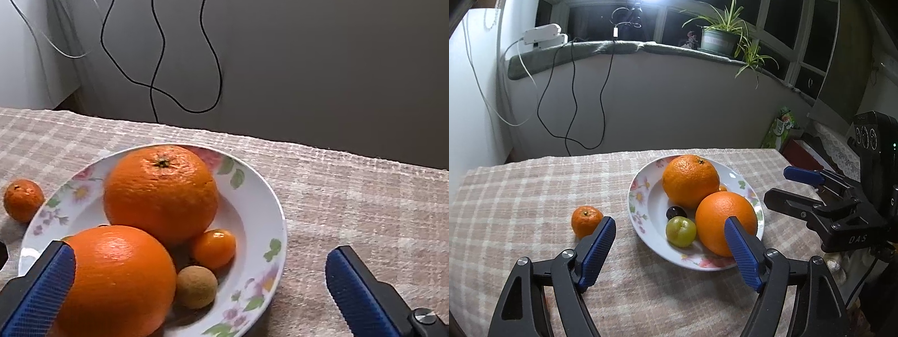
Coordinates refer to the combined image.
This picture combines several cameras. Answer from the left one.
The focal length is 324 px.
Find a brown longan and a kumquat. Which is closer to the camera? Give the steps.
Brown longan: pixel (196, 288), depth ≈ 16.9 cm
Kumquat: pixel (214, 248), depth ≈ 19.1 cm
Comparison: 16.9 < 19.1
Answer: brown longan
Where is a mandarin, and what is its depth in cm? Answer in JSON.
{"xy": [23, 199], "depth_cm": 24.6}
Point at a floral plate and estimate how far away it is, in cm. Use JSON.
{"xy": [270, 204], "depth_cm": 20.2}
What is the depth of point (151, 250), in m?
0.154
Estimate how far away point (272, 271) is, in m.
0.165
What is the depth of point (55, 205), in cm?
23.1
